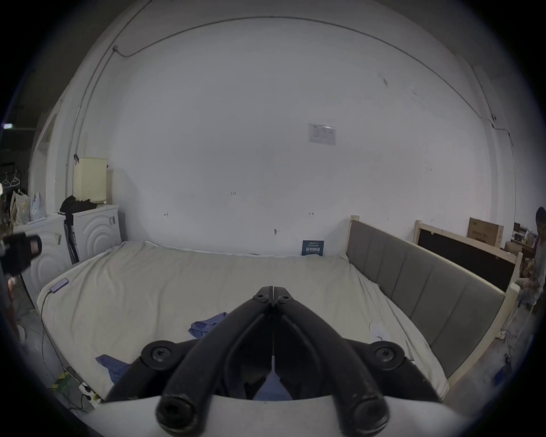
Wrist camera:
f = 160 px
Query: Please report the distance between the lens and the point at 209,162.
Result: approximately 46.4 inches
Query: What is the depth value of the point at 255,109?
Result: approximately 43.5 inches
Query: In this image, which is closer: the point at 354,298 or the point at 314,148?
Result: the point at 354,298
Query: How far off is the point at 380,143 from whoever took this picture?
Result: approximately 44.9 inches
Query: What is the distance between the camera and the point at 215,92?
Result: approximately 41.9 inches
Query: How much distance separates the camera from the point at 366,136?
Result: approximately 44.7 inches
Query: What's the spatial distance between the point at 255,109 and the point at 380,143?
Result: approximately 43.9 inches
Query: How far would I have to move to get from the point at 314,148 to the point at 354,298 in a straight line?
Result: approximately 41.7 inches
